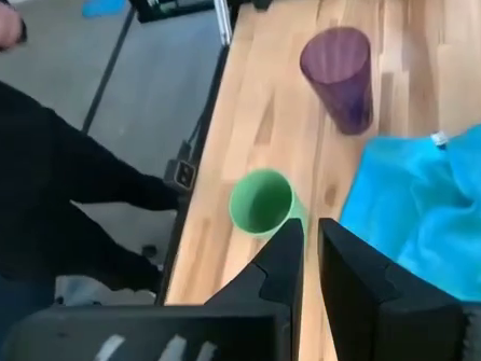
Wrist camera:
Seen from the camera, does reaching the green cup from its left put the hand between the tumbler and the green cup?
no
If a vertical line swept across the image from left to right, which would it hit last: the green cup or the tumbler?
the tumbler
Is the cloth at (450, 204) closer to the right or left edge of the photo?
right
